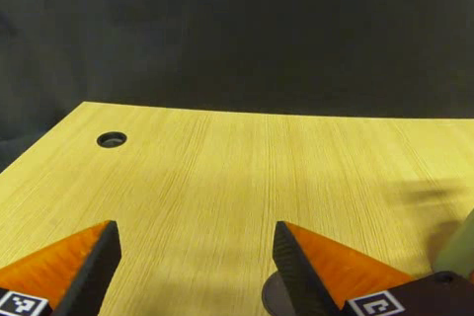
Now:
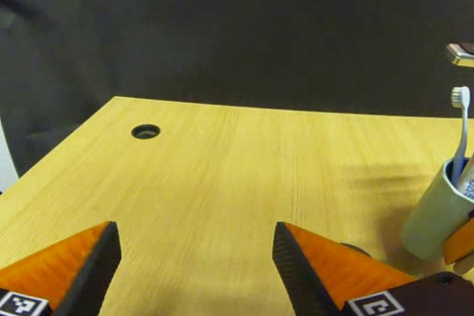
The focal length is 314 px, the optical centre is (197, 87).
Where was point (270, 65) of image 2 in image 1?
[241, 67]
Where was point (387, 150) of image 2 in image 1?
[368, 155]
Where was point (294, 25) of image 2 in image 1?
[266, 23]
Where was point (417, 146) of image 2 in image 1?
[400, 150]
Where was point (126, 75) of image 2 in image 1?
[94, 80]
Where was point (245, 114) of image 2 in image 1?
[217, 118]
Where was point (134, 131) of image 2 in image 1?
[100, 139]
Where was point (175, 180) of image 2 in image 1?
[139, 192]
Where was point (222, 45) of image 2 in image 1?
[190, 47]
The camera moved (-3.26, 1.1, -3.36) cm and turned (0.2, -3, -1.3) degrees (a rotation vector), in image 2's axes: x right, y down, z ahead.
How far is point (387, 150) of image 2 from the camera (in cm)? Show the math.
In image 1: (368, 155)
Lens distortion: too large to triangulate
Depth by eye ≈ 51.9 cm
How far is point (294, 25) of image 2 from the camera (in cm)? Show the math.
In image 1: (266, 23)
Lens distortion: too large to triangulate
Depth by eye ≈ 58.4 cm
